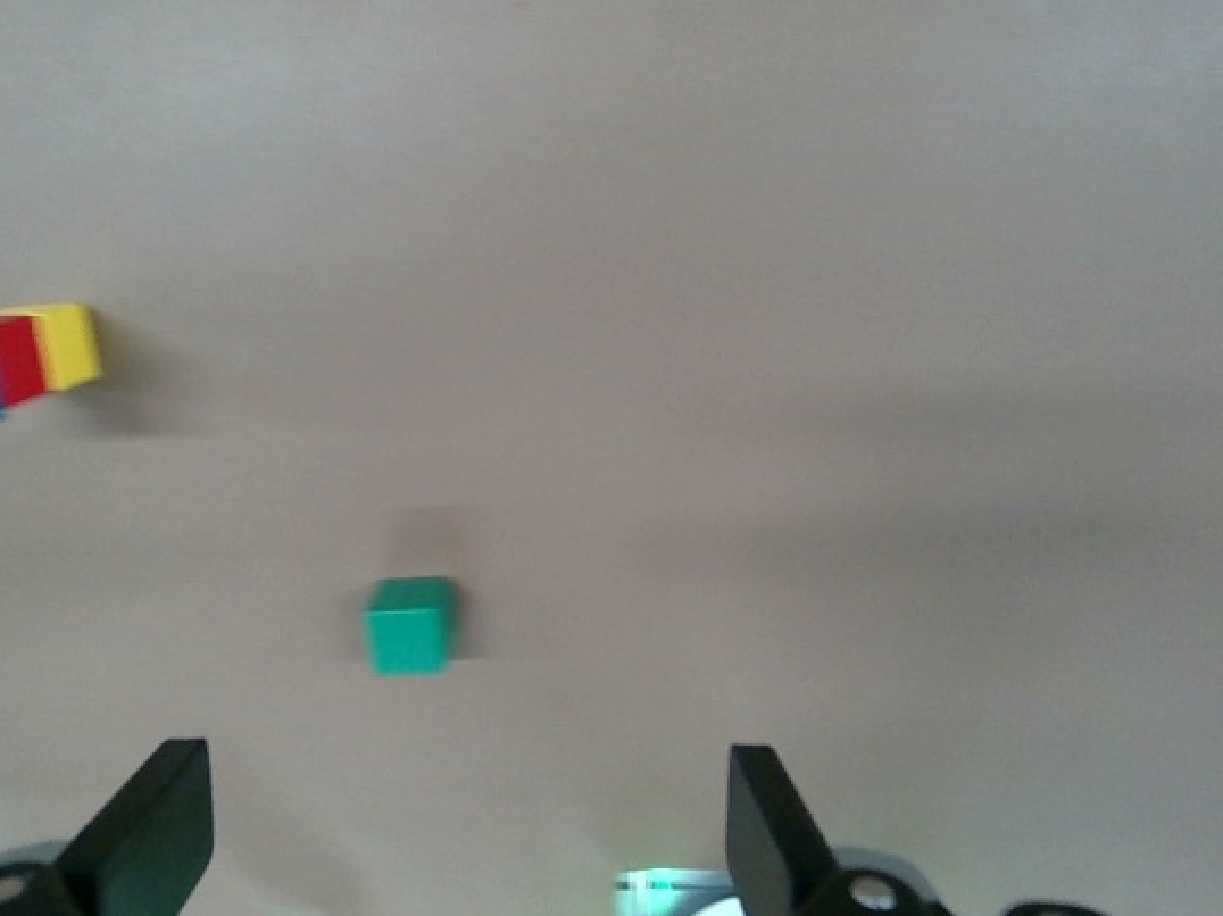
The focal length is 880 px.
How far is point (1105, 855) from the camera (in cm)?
65.7
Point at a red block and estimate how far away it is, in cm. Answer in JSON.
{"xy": [10, 335], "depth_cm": 50.8}
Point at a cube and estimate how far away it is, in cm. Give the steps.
Pixel: (412, 608)
Edge pixels: (410, 578), (410, 673)
Apparent size = 673 - 578 = 95 px
True size ≈ 6.5 cm
Distance = focal length * true size / apparent size = 880 * 6.5 / 95 = 60.2 cm
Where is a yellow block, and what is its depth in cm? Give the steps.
Pixel: (64, 323)
Edge pixels: (39, 304), (54, 389)
Apparent size = sqrt((54 - 39)^2 + (389 - 304)^2) = 86 px
True size ≈ 5.5 cm
Distance = focal length * true size / apparent size = 880 * 5.5 / 86 = 56.3 cm
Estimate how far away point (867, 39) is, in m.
0.51
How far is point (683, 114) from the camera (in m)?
0.52
